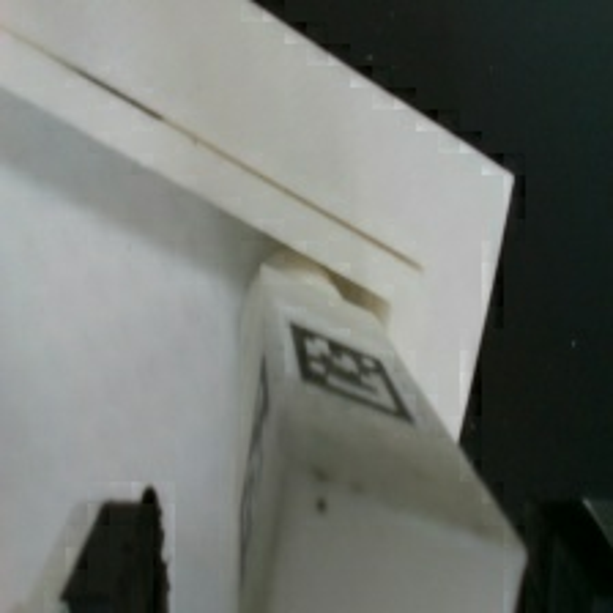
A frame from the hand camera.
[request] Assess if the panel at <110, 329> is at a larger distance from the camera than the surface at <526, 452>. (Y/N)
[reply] N.
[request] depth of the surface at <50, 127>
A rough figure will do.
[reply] About 5 in from the camera.
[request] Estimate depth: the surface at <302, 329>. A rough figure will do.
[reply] The depth is 4 in.
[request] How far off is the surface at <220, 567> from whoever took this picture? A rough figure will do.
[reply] The surface at <220, 567> sits about 6 in away.
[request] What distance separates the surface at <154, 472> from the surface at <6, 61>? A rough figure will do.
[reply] Around 3 in.
